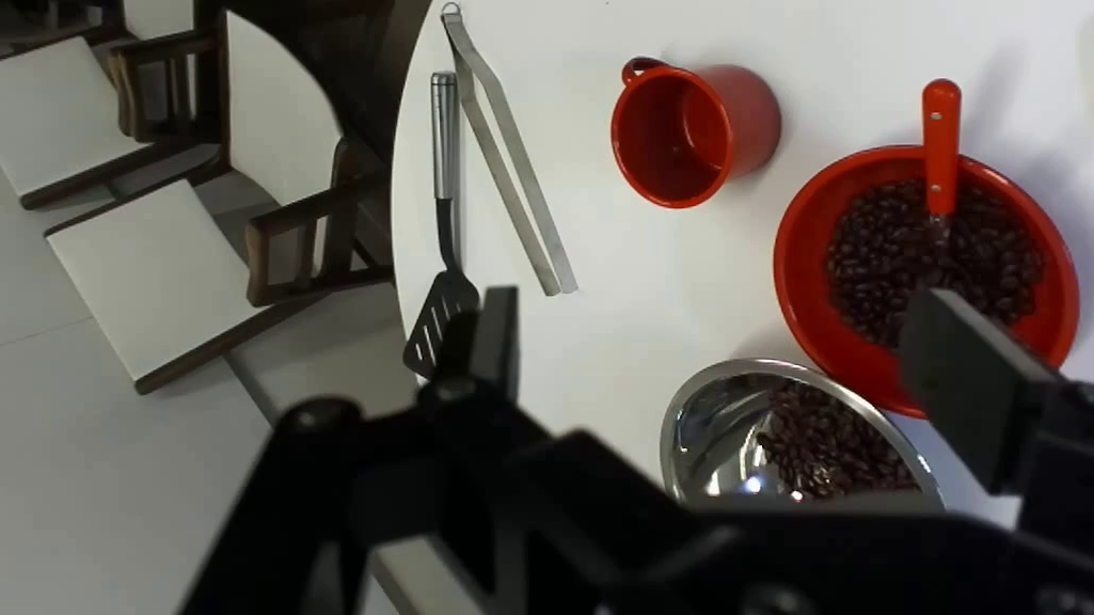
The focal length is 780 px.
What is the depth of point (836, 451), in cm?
57.1
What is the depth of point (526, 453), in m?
0.098
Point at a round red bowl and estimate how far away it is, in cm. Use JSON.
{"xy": [801, 274], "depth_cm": 53.1}
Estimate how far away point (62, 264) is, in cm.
175.7
